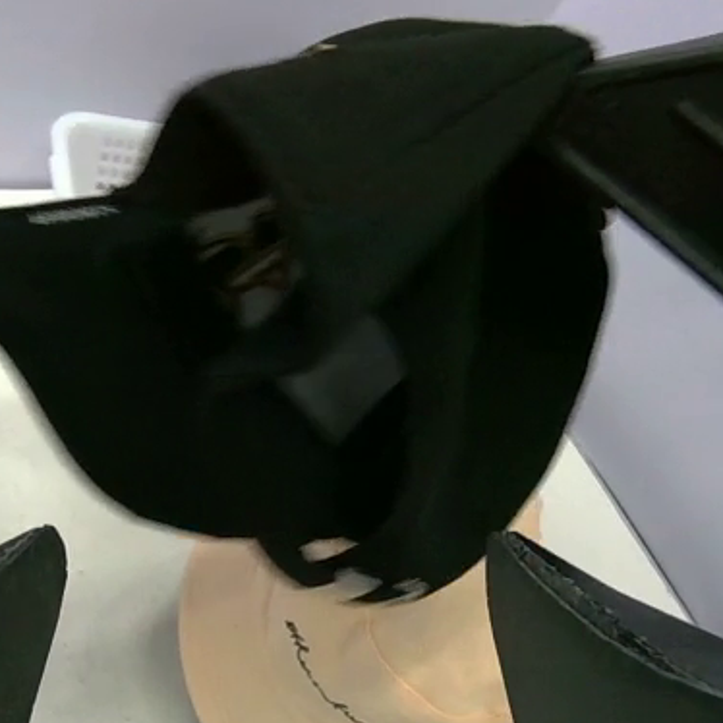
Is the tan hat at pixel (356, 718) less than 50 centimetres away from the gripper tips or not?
yes
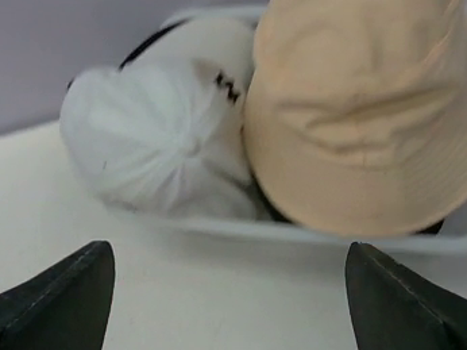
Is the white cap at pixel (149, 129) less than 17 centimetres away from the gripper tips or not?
no
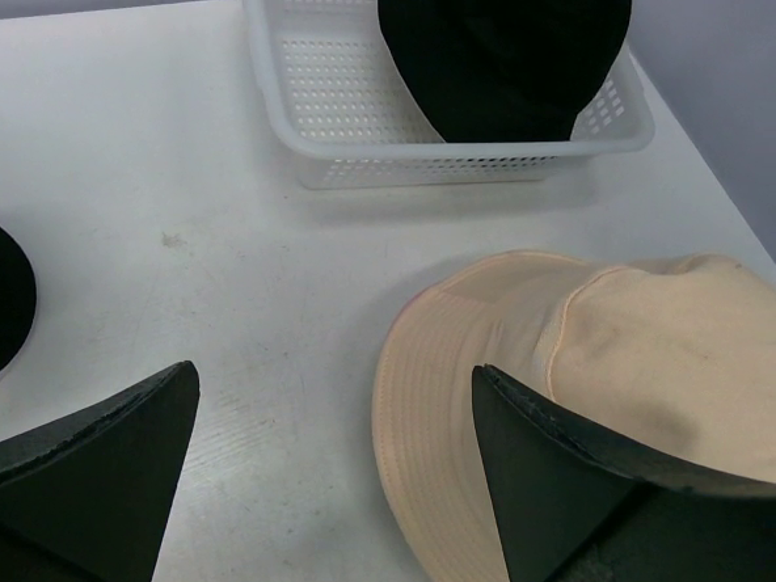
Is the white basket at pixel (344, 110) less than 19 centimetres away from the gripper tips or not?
no
